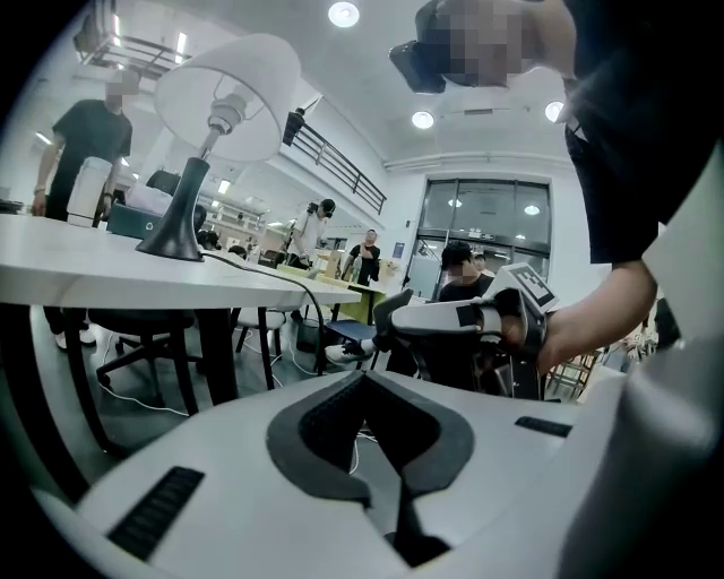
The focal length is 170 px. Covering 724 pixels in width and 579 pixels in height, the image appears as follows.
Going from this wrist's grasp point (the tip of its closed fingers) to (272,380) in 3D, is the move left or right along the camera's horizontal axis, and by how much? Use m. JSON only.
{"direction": "left", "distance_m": 0.517}

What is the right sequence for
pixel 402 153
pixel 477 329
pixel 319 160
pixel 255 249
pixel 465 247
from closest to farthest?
pixel 477 329 → pixel 465 247 → pixel 255 249 → pixel 319 160 → pixel 402 153

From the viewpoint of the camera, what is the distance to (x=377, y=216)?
4912mm

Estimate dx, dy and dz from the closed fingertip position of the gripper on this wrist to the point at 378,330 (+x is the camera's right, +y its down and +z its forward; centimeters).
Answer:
(8.4, 18.7, 85.8)

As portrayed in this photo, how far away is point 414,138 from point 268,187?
4210 mm

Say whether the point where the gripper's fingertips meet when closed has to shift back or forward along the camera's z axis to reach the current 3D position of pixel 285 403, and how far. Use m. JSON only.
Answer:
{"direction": "back", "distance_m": 0.044}

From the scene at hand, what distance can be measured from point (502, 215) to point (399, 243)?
286.7 cm

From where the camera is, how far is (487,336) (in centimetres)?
13.5

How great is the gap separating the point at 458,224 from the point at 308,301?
501.7cm

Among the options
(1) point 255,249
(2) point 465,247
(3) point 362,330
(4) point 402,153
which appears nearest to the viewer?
(2) point 465,247

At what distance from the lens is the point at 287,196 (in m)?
3.55

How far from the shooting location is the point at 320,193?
3314 millimetres

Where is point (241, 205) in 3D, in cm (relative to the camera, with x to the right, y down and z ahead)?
(-211.5, -147.4, 245.3)

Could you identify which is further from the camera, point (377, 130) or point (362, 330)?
point (377, 130)

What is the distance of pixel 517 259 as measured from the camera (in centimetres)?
318.8

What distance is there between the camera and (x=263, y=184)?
3087 millimetres

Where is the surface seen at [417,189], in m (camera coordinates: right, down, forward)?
(1.649, -2.973, 4.535)

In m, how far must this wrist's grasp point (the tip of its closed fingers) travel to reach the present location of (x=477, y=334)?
0.10

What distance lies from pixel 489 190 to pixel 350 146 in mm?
3917

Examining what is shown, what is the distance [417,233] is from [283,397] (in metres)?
5.16

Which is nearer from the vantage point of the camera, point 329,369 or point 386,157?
point 329,369

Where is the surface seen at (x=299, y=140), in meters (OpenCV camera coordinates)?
(-1.306, -3.077, 2.759)

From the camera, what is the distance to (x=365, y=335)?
1.18 metres

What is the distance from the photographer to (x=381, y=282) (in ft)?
15.61

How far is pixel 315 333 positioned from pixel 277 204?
354.8 cm

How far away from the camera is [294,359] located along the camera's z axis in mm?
1340

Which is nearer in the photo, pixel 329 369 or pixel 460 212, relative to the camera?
pixel 329 369
